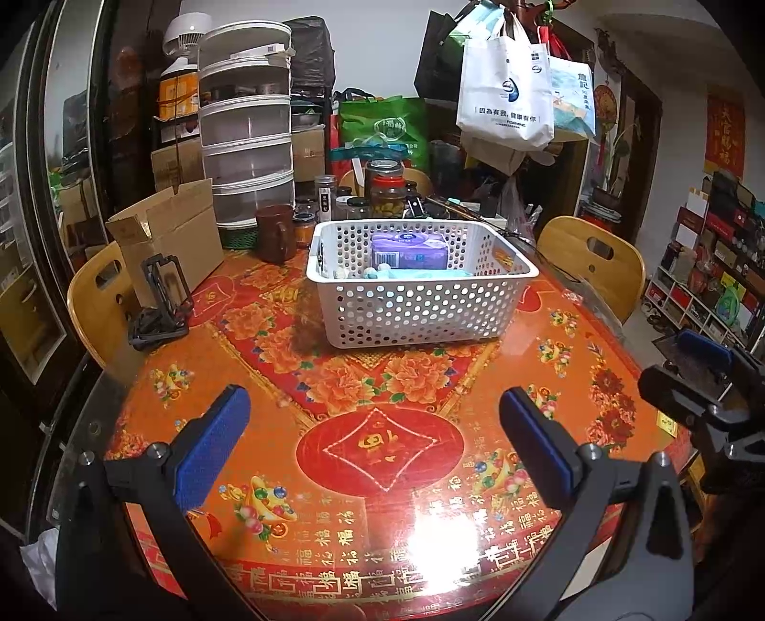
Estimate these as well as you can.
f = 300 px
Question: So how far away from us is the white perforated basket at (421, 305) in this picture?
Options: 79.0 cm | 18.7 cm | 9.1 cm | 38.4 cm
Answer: 38.4 cm

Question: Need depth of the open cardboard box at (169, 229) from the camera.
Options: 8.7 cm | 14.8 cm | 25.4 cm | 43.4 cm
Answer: 43.4 cm

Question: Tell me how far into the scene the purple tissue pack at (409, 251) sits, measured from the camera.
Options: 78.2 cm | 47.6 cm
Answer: 47.6 cm

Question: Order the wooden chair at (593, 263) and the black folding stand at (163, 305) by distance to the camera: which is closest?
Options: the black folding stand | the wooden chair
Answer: the black folding stand

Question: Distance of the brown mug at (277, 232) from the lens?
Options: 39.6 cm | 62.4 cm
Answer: 62.4 cm

